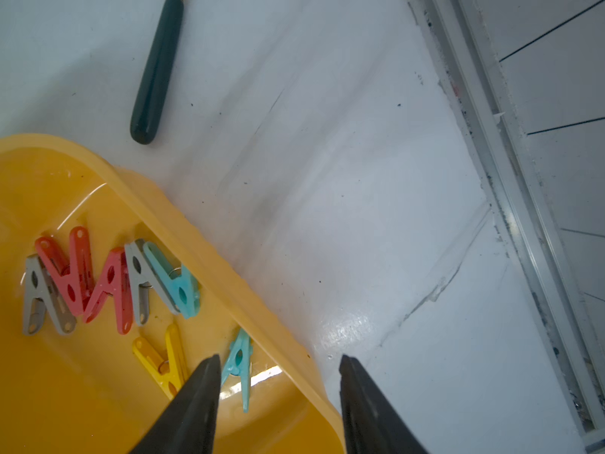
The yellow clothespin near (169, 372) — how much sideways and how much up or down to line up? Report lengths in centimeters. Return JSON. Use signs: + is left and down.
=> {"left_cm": 8.1, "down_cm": 7.9}
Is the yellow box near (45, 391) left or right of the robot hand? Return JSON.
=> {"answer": "left"}
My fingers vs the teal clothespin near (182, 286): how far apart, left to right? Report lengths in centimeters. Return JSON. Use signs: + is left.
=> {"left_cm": 6.8}
